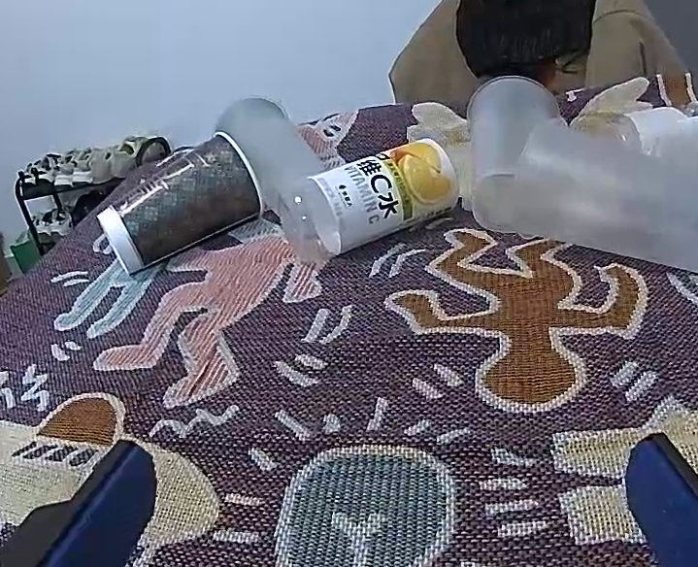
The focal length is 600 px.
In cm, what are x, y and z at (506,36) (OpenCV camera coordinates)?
(28.9, -46.0, 101.5)

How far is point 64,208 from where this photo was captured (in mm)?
2117

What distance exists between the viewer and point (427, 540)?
0.233 metres

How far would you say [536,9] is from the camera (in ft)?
3.160

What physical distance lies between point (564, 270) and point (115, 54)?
6.564ft

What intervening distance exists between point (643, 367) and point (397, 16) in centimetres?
168.3

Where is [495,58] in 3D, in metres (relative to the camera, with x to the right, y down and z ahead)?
(0.275, -0.428, 1.054)

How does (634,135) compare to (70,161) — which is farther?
(70,161)

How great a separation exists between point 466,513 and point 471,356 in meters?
0.108

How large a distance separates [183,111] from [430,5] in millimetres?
927

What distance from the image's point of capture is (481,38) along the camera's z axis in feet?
3.450

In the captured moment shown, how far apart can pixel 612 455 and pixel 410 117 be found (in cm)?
47.7

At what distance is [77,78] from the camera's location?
78.02 inches

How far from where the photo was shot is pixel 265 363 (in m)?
0.361

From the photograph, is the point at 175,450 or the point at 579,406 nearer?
the point at 579,406

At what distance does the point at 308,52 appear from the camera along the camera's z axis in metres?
1.832

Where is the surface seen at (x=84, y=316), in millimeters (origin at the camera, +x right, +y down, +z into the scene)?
(-221, 28, 465)

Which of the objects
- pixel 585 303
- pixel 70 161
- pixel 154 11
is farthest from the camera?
pixel 70 161

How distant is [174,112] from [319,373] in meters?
1.892

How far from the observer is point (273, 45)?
6.021 ft

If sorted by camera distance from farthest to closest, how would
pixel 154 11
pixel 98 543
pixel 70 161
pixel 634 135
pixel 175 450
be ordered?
pixel 70 161 → pixel 154 11 → pixel 634 135 → pixel 175 450 → pixel 98 543

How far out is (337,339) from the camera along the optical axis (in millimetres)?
369

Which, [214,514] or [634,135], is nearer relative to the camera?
[214,514]
